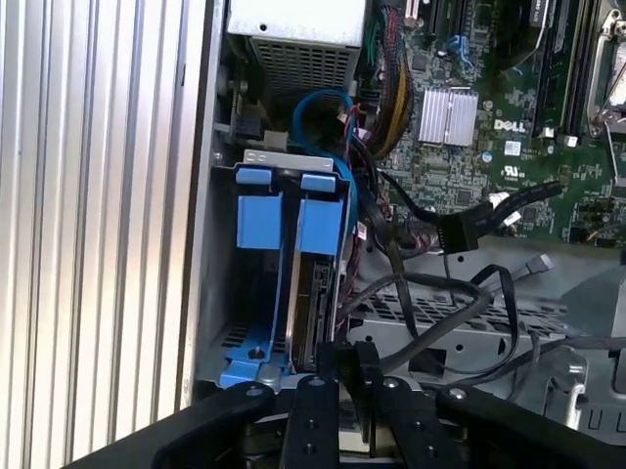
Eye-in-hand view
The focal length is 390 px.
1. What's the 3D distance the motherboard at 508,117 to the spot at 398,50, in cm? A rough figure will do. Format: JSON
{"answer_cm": 14}
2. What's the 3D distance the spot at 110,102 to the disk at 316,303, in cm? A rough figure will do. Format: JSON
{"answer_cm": 28}
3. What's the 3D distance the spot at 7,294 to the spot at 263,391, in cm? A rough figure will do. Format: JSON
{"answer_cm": 37}
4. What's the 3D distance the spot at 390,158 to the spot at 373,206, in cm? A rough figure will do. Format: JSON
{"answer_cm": 11}
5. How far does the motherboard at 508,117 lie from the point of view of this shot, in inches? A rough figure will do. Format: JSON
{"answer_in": 13}
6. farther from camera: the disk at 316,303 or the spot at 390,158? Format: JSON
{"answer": "spot at 390,158"}
